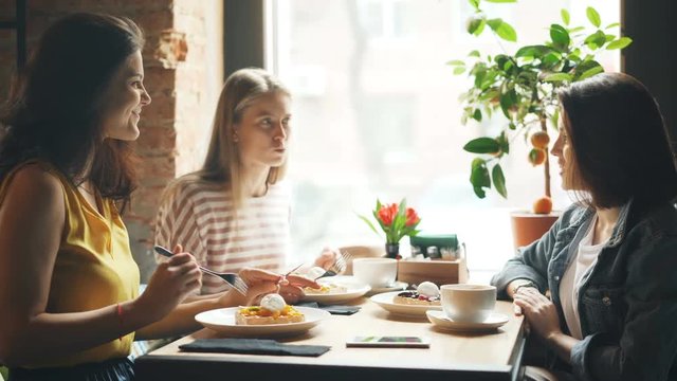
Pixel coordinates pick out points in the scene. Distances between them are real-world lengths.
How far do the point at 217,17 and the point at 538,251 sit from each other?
1.56 meters

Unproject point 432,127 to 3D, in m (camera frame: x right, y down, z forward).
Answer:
(0.35, -0.24, 2.89)

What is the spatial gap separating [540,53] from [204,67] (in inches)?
48.0

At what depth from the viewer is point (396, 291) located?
6.47ft

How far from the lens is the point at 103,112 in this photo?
1552 mm

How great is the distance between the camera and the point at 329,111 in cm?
298

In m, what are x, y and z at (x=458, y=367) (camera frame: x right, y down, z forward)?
(0.19, 0.28, 1.22)

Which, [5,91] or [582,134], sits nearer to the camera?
[582,134]

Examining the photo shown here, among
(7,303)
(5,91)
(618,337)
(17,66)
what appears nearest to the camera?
(7,303)

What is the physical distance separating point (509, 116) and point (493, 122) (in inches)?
15.9

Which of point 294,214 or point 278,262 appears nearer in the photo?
point 278,262

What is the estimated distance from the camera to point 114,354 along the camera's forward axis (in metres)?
1.54

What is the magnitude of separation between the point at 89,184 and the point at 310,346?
67 centimetres

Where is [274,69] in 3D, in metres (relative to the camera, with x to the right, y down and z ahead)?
(-0.25, -0.48, 3.02)

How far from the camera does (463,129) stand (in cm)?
287

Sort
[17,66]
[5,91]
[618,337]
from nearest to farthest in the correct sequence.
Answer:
[618,337] < [17,66] < [5,91]

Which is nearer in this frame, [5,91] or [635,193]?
[635,193]

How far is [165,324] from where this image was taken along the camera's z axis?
1.79 m

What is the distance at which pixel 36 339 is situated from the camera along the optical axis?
4.39 feet

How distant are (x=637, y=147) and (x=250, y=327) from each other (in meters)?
0.93

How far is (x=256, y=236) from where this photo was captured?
2.42m

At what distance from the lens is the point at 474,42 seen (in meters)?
2.83

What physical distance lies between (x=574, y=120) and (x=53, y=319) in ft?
3.91
